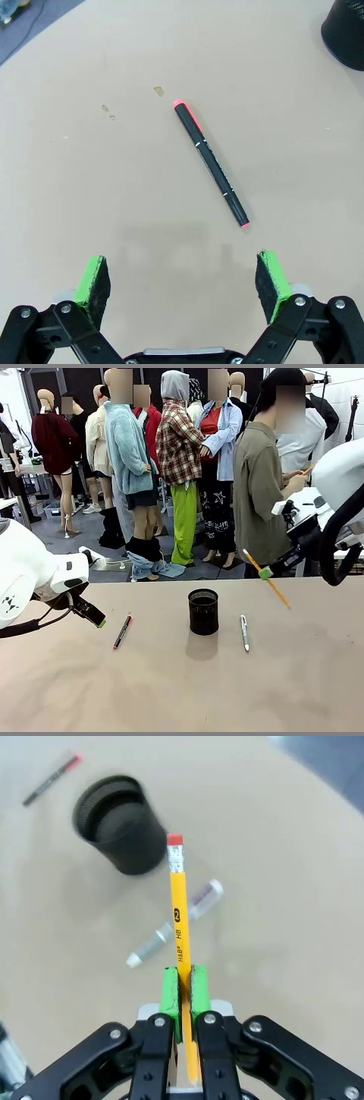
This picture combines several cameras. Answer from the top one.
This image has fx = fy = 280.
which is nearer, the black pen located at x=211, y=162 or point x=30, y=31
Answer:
The black pen located at x=211, y=162
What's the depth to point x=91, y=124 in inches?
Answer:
Roughly 10.7 in
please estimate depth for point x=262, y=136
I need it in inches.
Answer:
Roughly 9.8 in
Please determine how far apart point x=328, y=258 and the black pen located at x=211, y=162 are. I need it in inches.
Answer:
Roughly 5.7 in
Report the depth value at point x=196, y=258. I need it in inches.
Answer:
Roughly 9.6 in
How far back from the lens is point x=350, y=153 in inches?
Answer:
Roughly 9.3 in
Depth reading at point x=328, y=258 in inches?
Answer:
Roughly 9.0 in
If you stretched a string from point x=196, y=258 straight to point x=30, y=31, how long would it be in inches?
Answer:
Roughly 69.2 in
